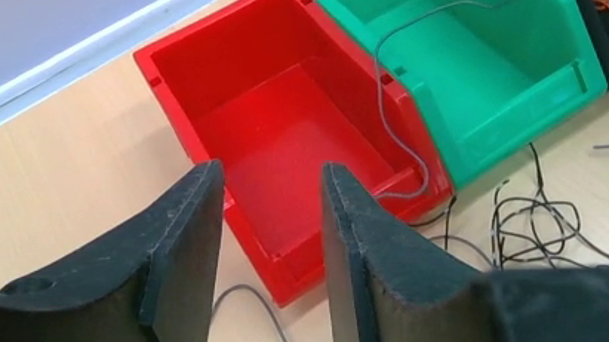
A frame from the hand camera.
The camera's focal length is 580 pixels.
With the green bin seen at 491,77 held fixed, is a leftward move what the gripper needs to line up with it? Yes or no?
no
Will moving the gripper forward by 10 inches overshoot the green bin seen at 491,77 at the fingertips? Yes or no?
yes
